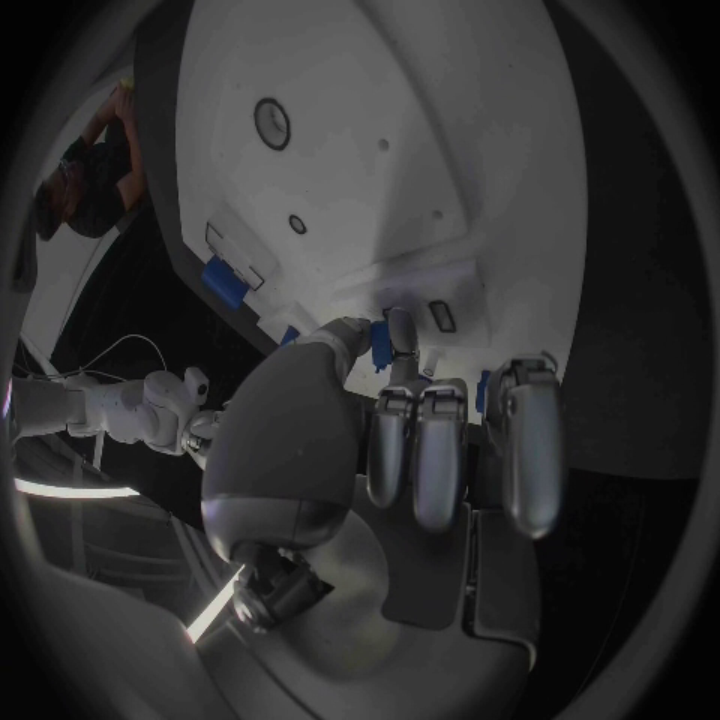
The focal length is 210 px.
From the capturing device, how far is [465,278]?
0.088m

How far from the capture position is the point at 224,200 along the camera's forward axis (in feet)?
0.419

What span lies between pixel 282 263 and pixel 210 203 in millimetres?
89

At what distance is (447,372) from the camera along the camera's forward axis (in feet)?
0.591

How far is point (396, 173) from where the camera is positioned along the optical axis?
66 millimetres

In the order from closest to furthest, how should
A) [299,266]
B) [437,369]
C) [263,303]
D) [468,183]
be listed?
[468,183], [299,266], [437,369], [263,303]

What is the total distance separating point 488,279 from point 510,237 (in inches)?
0.95

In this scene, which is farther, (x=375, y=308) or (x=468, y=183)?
(x=375, y=308)

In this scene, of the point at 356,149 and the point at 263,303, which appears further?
the point at 263,303

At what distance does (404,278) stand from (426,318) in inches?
1.03

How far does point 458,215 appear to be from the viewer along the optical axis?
0.222 feet

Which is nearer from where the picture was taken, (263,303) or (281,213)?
(281,213)

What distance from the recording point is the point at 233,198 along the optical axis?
0.403 ft

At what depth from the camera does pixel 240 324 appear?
1.583 feet

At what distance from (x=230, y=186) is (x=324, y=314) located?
130 millimetres

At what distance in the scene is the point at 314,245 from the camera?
4.72 inches

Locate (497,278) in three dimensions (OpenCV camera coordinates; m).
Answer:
(0.068, -0.034, 0.086)

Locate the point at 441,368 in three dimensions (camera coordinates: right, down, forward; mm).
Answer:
(73, 5, 181)

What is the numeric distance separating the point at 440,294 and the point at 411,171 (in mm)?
55

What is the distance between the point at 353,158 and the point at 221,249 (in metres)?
0.158

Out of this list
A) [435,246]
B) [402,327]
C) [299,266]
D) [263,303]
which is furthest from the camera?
[263,303]

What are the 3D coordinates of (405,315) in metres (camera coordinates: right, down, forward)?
(0.027, -0.023, 0.127)

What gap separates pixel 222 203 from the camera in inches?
5.05
